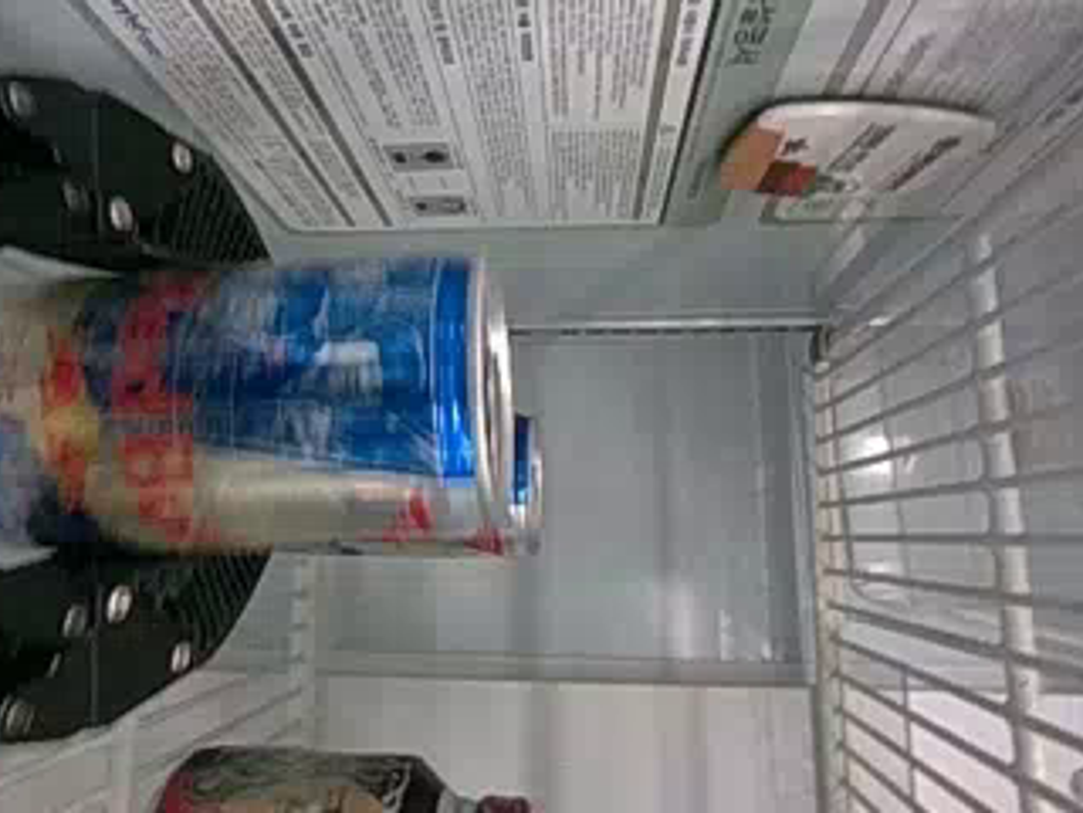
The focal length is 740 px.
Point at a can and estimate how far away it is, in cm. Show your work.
Location: (248, 408)
Opposite edges: (197, 275), (212, 546)
Apparent size = sqrt((212 - 197)^2 + (546 - 275)^2) = 271 px
Actual size ≈ 5.1 cm
Distance = focal length * actual size / apparent size = 740 * 5.1 / 271 = 13.9 cm
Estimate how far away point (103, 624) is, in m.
0.12
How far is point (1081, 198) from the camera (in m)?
0.18
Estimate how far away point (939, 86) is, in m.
0.19
